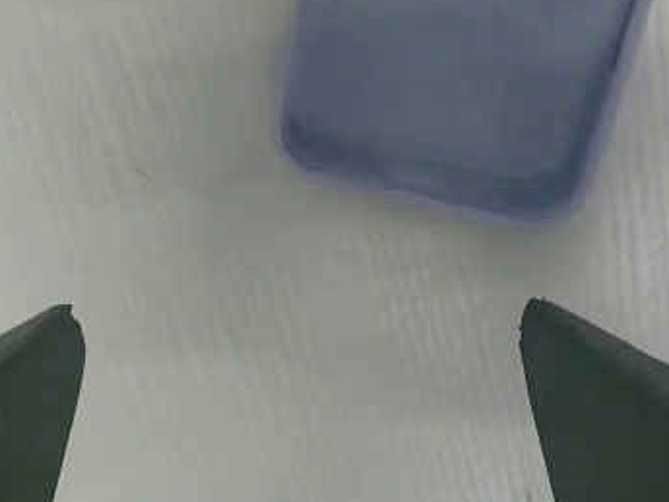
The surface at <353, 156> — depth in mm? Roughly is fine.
approx. 184 mm

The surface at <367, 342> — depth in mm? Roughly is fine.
approx. 206 mm

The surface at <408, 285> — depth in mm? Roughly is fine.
approx. 198 mm

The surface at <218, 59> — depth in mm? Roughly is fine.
approx. 185 mm

